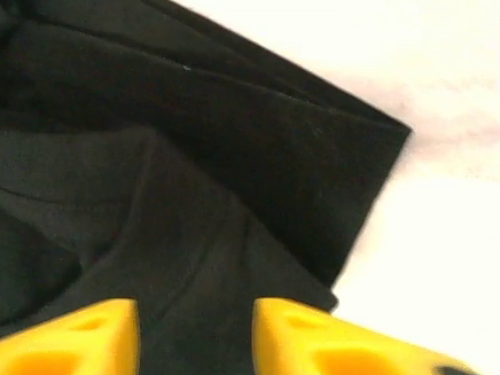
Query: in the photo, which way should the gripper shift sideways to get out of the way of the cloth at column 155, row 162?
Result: right
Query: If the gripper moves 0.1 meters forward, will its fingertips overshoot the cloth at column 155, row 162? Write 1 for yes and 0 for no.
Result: 1
